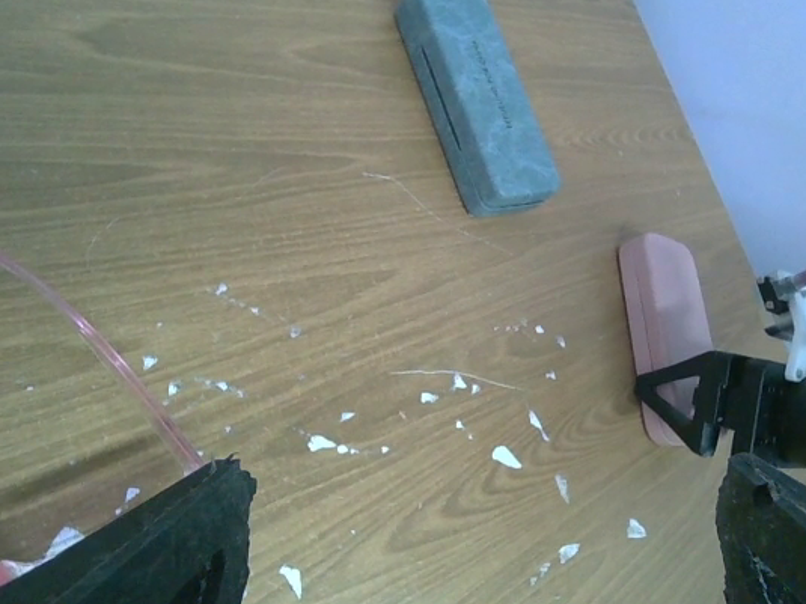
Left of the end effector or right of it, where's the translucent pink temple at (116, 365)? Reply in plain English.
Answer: The lateral correction needed for the translucent pink temple at (116, 365) is to the left.
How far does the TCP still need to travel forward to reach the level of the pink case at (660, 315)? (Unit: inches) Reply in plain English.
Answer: The along-axis distance from the fingertips to the pink case at (660, 315) works out to 12 in.
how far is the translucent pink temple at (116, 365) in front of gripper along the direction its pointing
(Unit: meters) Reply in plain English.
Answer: Along the tool axis, the translucent pink temple at (116, 365) sits beyond the tool tip by 0.13 m.
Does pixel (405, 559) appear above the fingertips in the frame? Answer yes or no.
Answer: No.
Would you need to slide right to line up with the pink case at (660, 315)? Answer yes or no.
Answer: yes
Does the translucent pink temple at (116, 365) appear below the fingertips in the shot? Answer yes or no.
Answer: No.
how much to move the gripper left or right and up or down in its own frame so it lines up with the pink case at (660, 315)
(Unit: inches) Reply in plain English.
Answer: The in-plane displacement from the gripper axis to the pink case at (660, 315) amounts to 5 in right and 6 in down.
